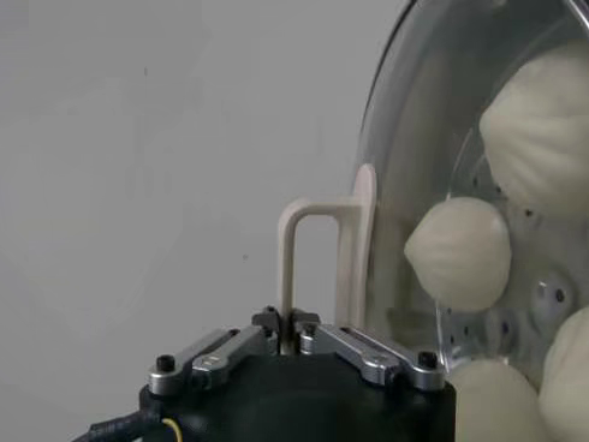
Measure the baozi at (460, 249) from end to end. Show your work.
True span ≈ 6.7 cm
Endpoints: (425, 214), (502, 291)
Apparent span = √((502 - 425)² + (291 - 214)²) = 109 px
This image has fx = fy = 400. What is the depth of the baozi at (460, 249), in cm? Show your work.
Depth = focal length × true span / apparent span = 400 × 6.7 / 109 = 24.6 cm
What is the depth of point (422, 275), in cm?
26.7
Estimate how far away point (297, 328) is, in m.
0.22
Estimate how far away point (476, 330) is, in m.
0.28
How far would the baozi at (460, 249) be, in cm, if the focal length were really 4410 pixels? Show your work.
Depth = focal length × true span / apparent span = 4410 × 6.7 / 109 = 271.1 cm
